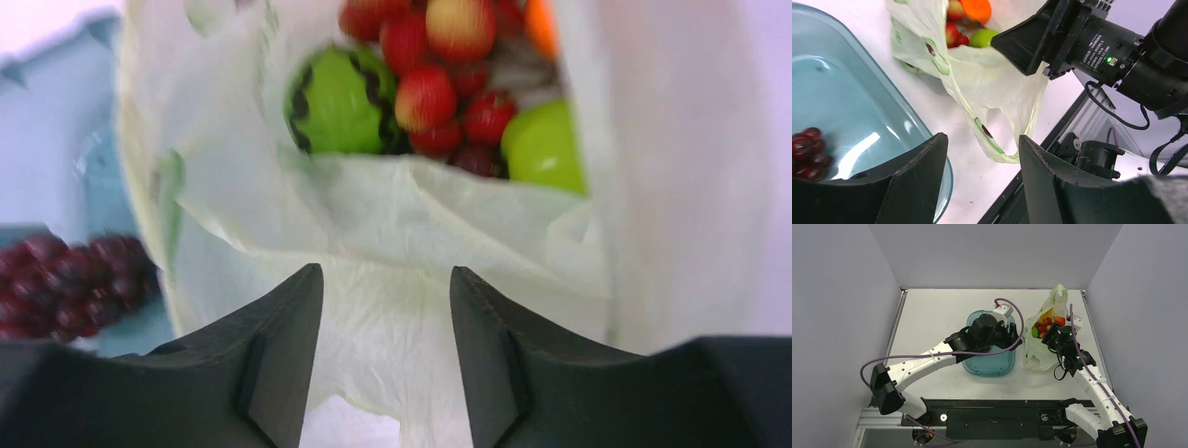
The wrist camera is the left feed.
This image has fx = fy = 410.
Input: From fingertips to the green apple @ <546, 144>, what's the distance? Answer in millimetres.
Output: 117
